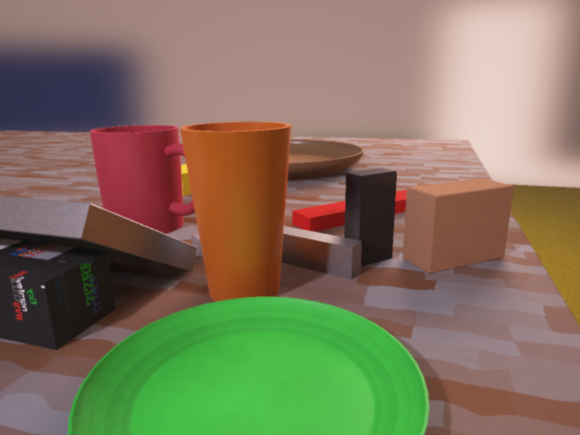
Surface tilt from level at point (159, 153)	89 deg
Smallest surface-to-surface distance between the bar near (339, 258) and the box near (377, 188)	6mm
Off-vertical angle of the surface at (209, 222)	5 deg
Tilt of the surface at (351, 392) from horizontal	0 deg
